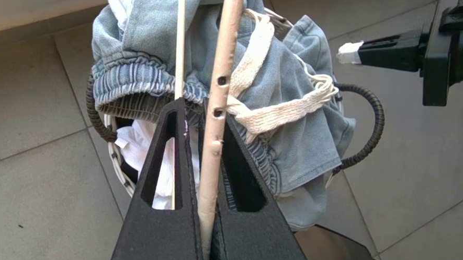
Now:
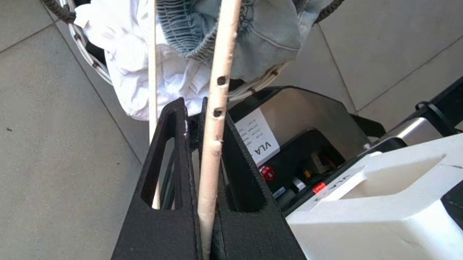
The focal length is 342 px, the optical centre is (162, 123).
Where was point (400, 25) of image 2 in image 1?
[419, 169]
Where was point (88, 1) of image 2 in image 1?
[129, 124]
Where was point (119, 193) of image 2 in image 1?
out of view
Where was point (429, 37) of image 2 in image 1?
[449, 184]
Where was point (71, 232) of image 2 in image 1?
out of view
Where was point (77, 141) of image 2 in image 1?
[86, 248]
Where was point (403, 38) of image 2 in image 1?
[423, 182]
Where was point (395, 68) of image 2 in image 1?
[417, 212]
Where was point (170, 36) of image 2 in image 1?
hidden
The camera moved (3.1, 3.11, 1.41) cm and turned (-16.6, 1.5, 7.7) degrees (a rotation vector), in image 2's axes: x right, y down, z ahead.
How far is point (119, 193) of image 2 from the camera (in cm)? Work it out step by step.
Same point in image 1: out of view, so can't triangulate
Estimated depth ≈ 83.4 cm
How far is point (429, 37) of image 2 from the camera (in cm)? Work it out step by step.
Same point in image 1: (449, 184)
Lens distortion: small
Without the rotation = (449, 184) rotated by (16.6, -1.5, -7.7) degrees = (435, 46)
Parallax in y = 46 − 37 = 9 px, too small to triangulate
Estimated depth ≈ 103.5 cm
